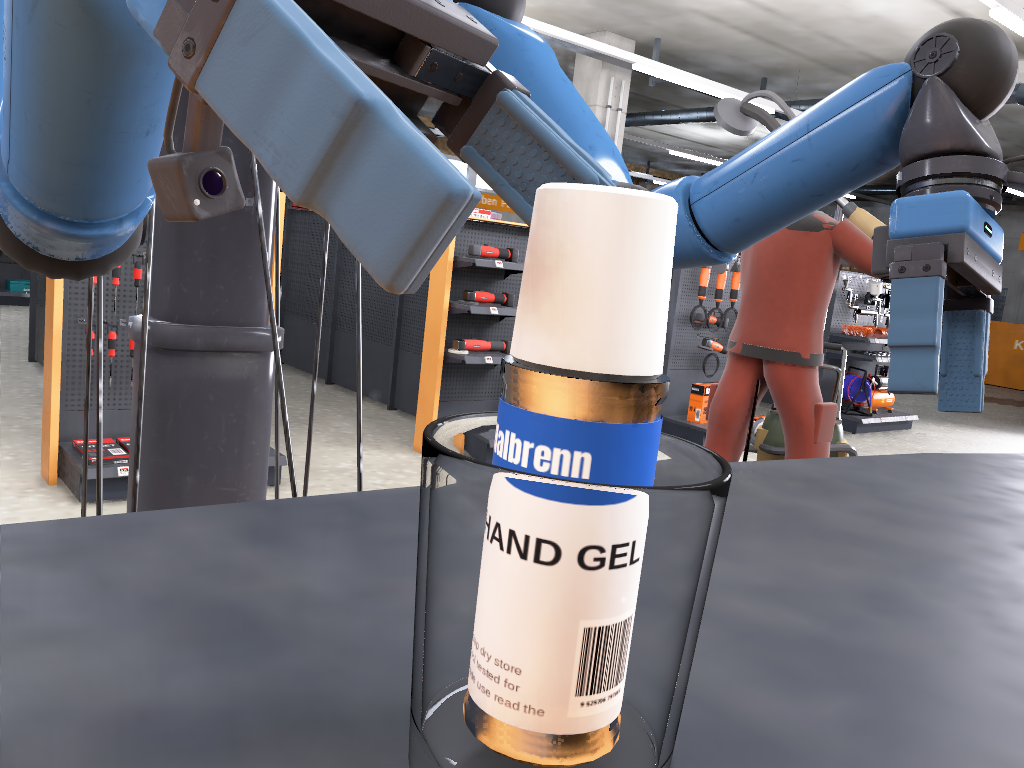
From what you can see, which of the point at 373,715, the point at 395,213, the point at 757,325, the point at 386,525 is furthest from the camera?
the point at 757,325

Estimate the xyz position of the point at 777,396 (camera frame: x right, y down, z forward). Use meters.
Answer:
(1.107, 0.052, 3.544)

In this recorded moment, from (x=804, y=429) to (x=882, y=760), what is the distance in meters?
3.43

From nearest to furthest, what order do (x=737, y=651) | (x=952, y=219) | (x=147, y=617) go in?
(x=147, y=617) → (x=737, y=651) → (x=952, y=219)

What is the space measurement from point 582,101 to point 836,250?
280.8 cm

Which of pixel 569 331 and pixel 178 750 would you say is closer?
pixel 569 331

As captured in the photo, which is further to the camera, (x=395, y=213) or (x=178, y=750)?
(x=178, y=750)

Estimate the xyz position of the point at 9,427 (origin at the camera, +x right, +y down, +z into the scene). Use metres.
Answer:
(-2.677, 0.232, 4.529)

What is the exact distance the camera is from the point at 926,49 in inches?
23.02

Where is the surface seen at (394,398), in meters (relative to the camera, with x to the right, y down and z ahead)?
(-0.848, 0.105, 6.133)

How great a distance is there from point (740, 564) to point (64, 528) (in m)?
0.31

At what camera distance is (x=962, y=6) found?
5481mm

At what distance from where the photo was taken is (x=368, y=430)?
17.773 feet

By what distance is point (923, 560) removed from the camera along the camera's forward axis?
46.3 centimetres

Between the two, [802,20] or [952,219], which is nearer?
[952,219]

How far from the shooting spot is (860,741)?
0.27 meters

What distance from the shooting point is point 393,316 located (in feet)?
20.14

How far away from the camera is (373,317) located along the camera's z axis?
6.36 metres

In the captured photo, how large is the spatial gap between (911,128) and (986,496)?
0.910ft

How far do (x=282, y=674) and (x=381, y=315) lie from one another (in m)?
6.09

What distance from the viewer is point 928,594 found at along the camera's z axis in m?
0.41

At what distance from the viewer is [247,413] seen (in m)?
1.06

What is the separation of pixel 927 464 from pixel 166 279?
826 millimetres
